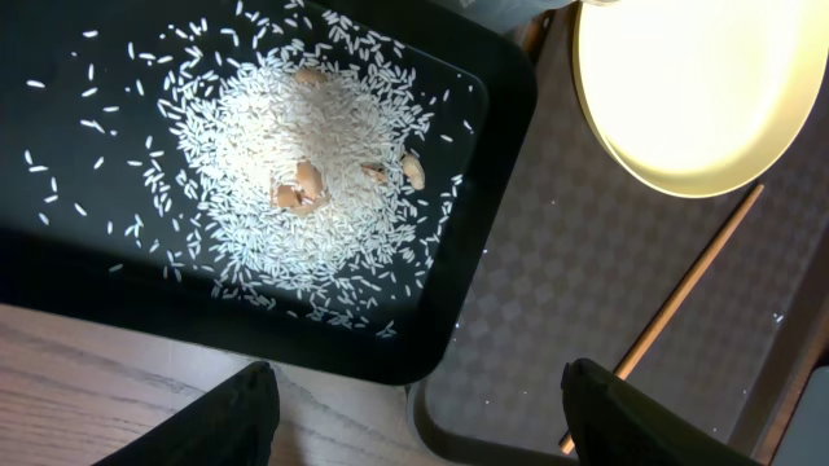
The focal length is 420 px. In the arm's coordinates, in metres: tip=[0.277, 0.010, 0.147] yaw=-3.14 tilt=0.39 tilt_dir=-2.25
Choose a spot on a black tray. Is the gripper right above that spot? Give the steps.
Black tray: at (78, 259)
Where the gripper would land: (348, 251)
Error right in the image ≈ -0.138 m
Error up in the image ≈ 0.000 m
Image right, in the arm's axes = (cos(yaw), sin(yaw)) = (cos(-3.14), sin(-3.14)) = (-1.000, -0.002)
Image up, in the arm's axes = (-sin(yaw), cos(yaw)) = (0.002, -1.000)
Move = error right * image right + error up * image up = -0.138 * (-1.000, -0.002) + 0.000 * (0.002, -1.000) = (0.138, 0.000) m
New position = tip + move = (0.277, 0.010) + (0.138, 0.000) = (0.415, 0.010) m
Length of the move = sqrt(0.138^2 + 0.000^2) = 0.138 m
Lined up (within 0.02 m)? 0.138 >= 0.02, so no
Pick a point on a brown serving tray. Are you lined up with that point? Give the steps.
Brown serving tray: at (569, 259)
Where the gripper would land: (348, 251)
Error right in the image ≈ 0.145 m
Error up in the image ≈ -0.011 m
Image right, in the arm's axes = (cos(yaw), sin(yaw)) = (cos(-3.14), sin(-3.14)) = (-1.000, -0.002)
Image up, in the arm's axes = (-sin(yaw), cos(yaw)) = (0.002, -1.000)
Move = error right * image right + error up * image up = 0.145 * (-1.000, -0.002) + (-0.011) * (0.002, -1.000) = (-0.145, 0.011) m
New position = tip + move = (0.277, 0.010) + (-0.145, 0.011) = (0.132, 0.021) m
Length of the move = sqrt((-0.145)^2 + 0.011^2) = 0.145 m
Lined up (within 0.02 m)? 0.145 >= 0.02, so no
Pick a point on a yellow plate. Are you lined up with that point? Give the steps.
Yellow plate: at (701, 89)
Where the gripper would land: (348, 251)
Error right in the image ≈ 0.233 m
Error up in the image ≈ 0.103 m
Image right, in the arm's axes = (cos(yaw), sin(yaw)) = (cos(-3.14), sin(-3.14)) = (-1.000, -0.002)
Image up, in the arm's axes = (-sin(yaw), cos(yaw)) = (0.002, -1.000)
Move = error right * image right + error up * image up = 0.233 * (-1.000, -0.002) + 0.103 * (0.002, -1.000) = (-0.233, -0.103) m
New position = tip + move = (0.277, 0.010) + (-0.233, -0.103) = (0.044, -0.093) m
Length of the move = sqrt((-0.233)^2 + (-0.103)^2) = 0.255 m
Lined up (within 0.02 m)? 0.255 >= 0.02, so no
